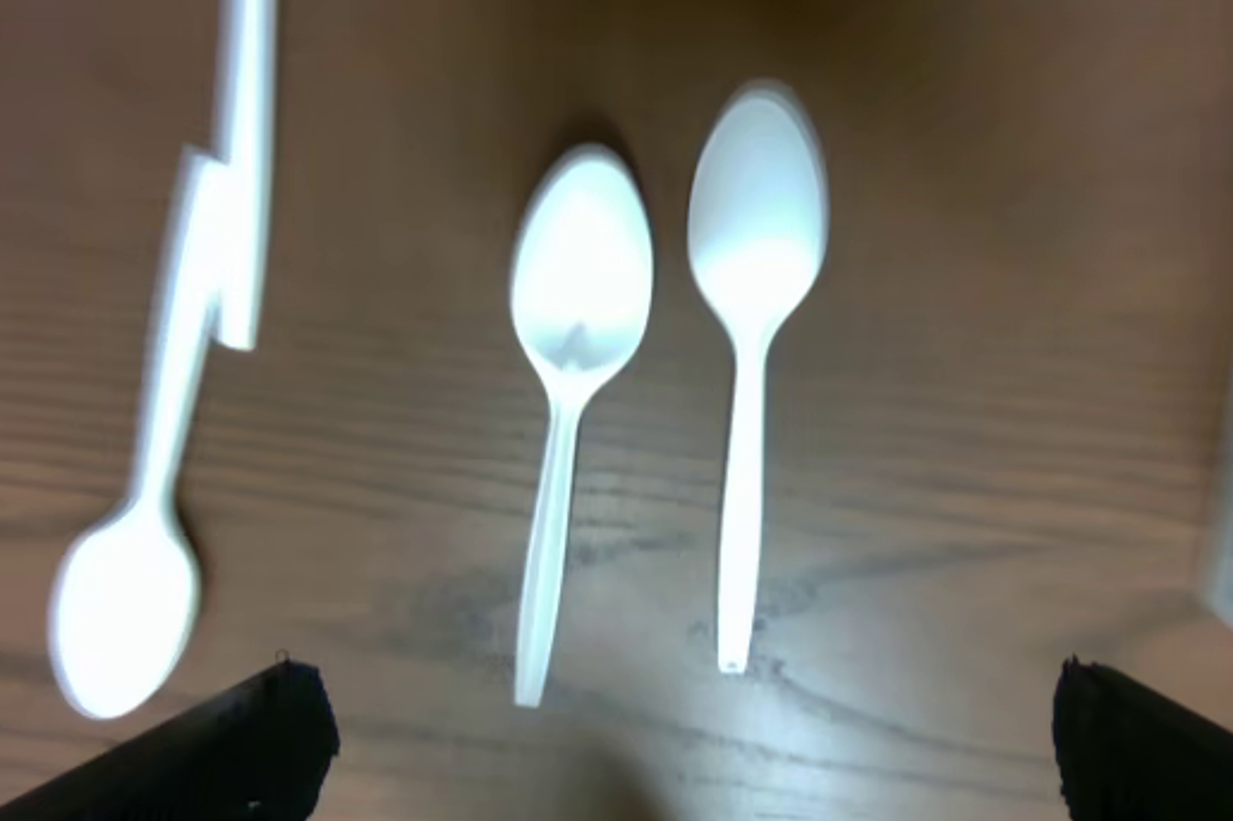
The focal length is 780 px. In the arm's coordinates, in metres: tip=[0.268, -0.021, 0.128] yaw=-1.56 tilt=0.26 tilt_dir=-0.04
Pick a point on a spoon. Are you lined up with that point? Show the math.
Spoon: at (760, 180)
Spot straight below the gripper: (673, 453)
Offset right in the picture ≈ 0.023 m
Offset up in the picture ≈ 0.077 m
Picture right, in the arm's axes = (cos(yaw), sin(yaw)) = (cos(-1.56), sin(-1.56)) = (0.011, -1.000)
Picture up, in the arm's axes = (-sin(yaw), cos(yaw)) = (1.000, 0.011)
Move = offset right * picture right + offset up * picture up = 0.023 * (0.011, -1.000) + 0.077 * (1.000, 0.011) = (0.077, -0.022) m
Goal = tip + move = (0.268, -0.021) + (0.077, -0.022) = (0.345, -0.043) m
Distance to move = sqrt(0.077^2 + (-0.022)^2) = 0.080 m
Lined up (within 0.02 m)? 0.080 >= 0.02, so no
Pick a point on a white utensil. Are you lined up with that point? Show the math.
White utensil: at (128, 582)
Spot straight below the gripper: (673, 453)
Offset right in the picture ≈ -0.168 m
Offset up in the picture ≈ -0.042 m
Picture right, in the arm's axes = (cos(yaw), sin(yaw)) = (cos(-1.56), sin(-1.56)) = (0.011, -1.000)
Picture up, in the arm's axes = (-sin(yaw), cos(yaw)) = (1.000, 0.011)
Move = offset right * picture right + offset up * picture up = -0.168 * (0.011, -1.000) + (-0.042) * (1.000, 0.011) = (-0.044, 0.168) m
Goal = tip + move = (0.268, -0.021) + (-0.044, 0.168) = (0.224, 0.147) m
Distance to move = sqrt((-0.044)^2 + 0.168^2) = 0.174 m
Lined up (within 0.02 m)? 0.174 >= 0.02, so no
